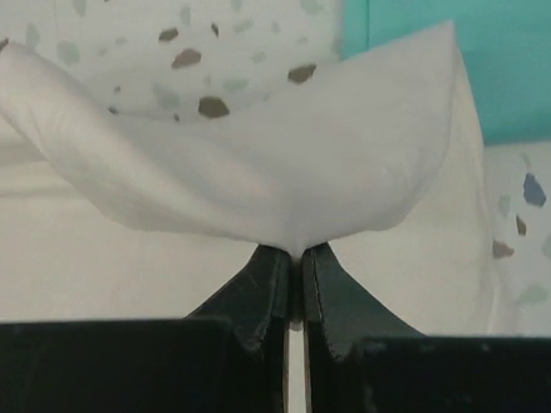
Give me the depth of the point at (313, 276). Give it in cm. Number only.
10.2
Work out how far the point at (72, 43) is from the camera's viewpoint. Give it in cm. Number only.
33.2
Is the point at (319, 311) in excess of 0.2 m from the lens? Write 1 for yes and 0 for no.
0
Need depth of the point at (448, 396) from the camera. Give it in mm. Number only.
31
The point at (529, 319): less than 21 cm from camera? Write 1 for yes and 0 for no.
0
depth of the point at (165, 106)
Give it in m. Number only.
0.325
